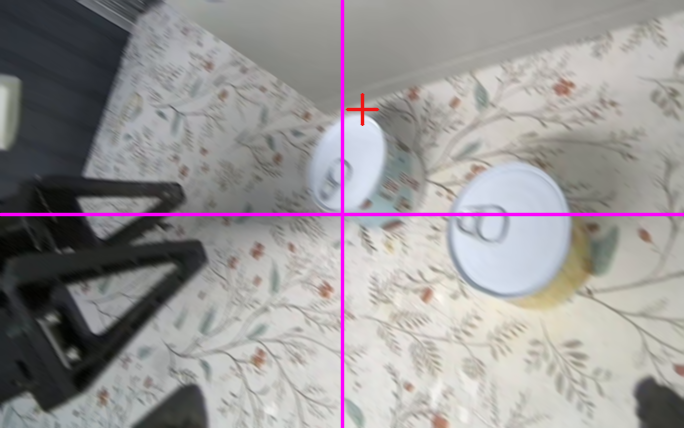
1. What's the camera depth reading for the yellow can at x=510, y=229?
24.3 cm.
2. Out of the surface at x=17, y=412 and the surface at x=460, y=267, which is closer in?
The surface at x=460, y=267.
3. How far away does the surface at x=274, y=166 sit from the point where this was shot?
49.6 cm.
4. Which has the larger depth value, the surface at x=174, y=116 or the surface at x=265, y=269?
The surface at x=174, y=116.
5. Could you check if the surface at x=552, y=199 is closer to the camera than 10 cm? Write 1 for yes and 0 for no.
0
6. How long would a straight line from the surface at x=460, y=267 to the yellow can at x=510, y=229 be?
3.6 cm.
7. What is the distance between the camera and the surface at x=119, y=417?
54.4 cm.
